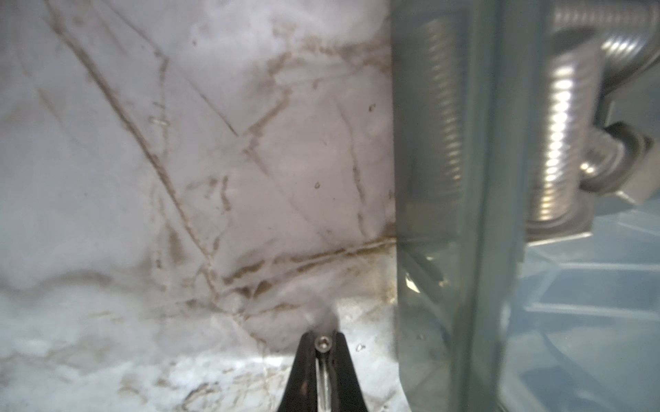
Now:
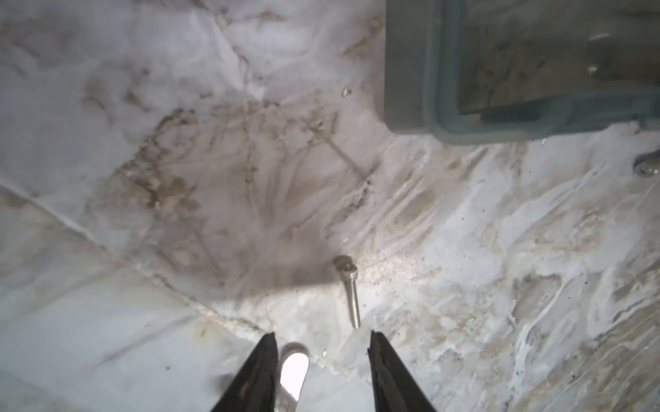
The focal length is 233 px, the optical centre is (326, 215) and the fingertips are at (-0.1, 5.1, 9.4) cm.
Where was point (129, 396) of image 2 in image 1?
out of view
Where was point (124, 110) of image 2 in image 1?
[156, 391]
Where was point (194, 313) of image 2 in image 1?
out of view
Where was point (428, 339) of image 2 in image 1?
out of view
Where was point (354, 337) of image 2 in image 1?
out of view
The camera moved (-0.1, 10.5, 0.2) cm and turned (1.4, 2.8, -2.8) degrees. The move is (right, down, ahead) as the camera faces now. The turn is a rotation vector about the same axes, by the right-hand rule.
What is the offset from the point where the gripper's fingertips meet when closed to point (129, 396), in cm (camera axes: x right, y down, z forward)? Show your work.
In image 1: out of view, so can't triangulate
Depth by eye ~ 12.3 cm
Right of the camera ~ -10.5 cm
Down from the camera ~ 9.0 cm
From the fingertips = (right, down, depth) - fingertips = (-10.5, 9.0, 12.3) - (-0.1, 5.1, 9.4) = (-10.4, 3.9, 2.9) cm
Between the fingers? no
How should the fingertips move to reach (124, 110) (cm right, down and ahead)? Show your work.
In image 1: (156, 391)
Lens distortion: small
Without the rotation = (156, 391) rotated by (-1.4, -2.8, 2.8) degrees = (125, 398)
Shift in y = 398 - 110 = 288 px
Pixels from centre = 398 - 215 = 183 px
Depth = (focal length * move down - pixels from centre * move ahead) / shift = (233 * 10.5 - 183 * 0.2) / 288 = (2446.5 - 36.6) / 288 = 2409.9 / 288 = 8.4 cm
Right of the camera ~ -7.3 cm
Down from the camera ~ -3.6 cm
From the fingertips = (right, down, depth) - fingertips = (-7.3, -3.6, 8.4) - (-0.1, 5.1, 9.4) = (-7.2, -8.7, -1.0) cm
Between the fingers? no
